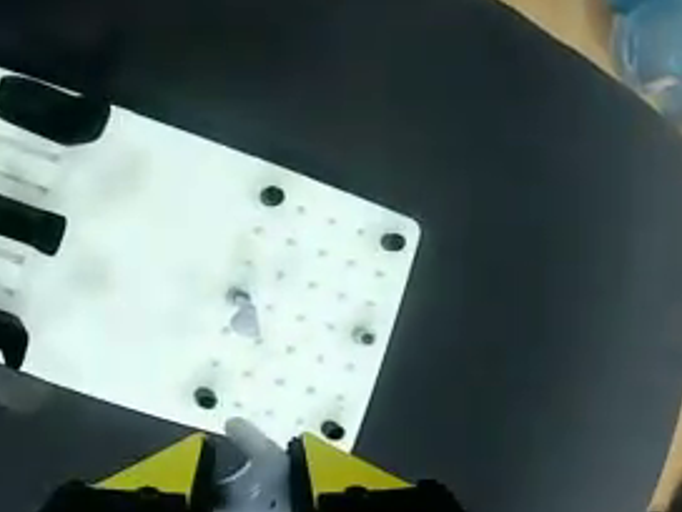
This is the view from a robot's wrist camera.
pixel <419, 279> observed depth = 342 mm
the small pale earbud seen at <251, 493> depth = 91 mm
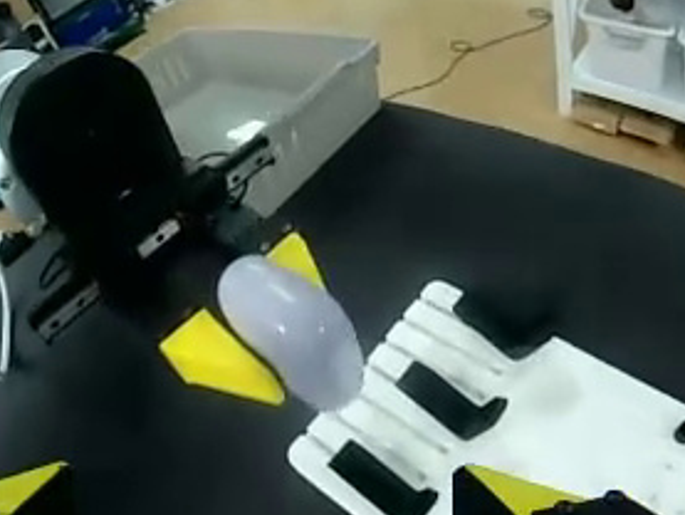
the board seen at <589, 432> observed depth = 262 mm
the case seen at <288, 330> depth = 148 mm
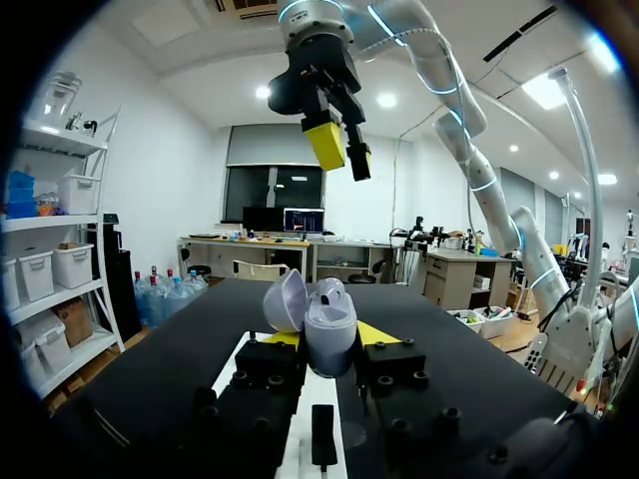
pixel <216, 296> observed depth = 513 mm
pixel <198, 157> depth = 2360 mm
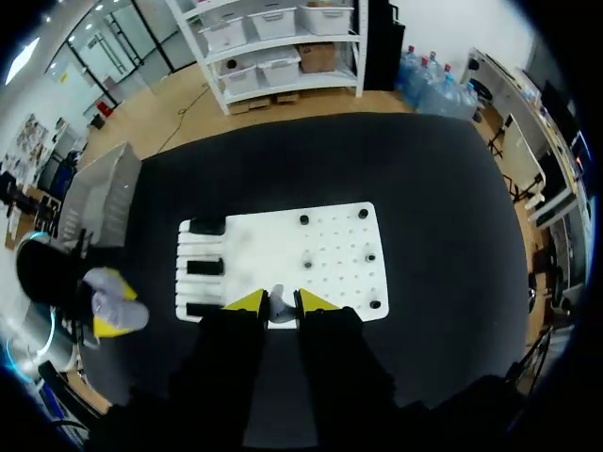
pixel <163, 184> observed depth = 339 mm
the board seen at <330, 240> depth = 253 mm
